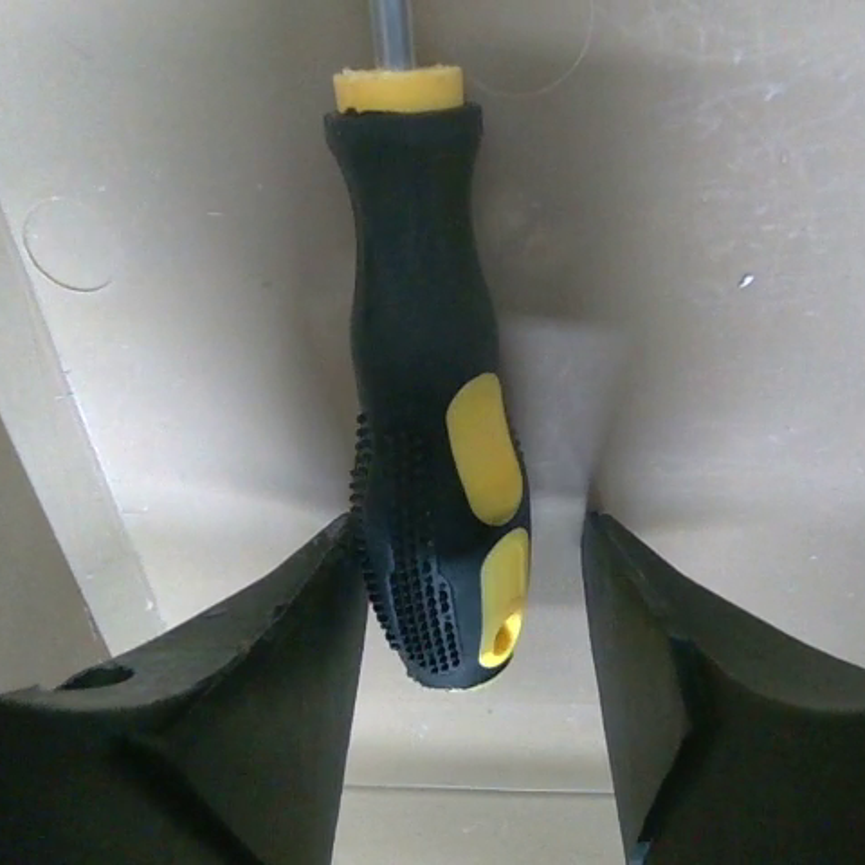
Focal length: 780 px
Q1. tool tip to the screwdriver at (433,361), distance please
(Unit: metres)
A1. 0.050 metres

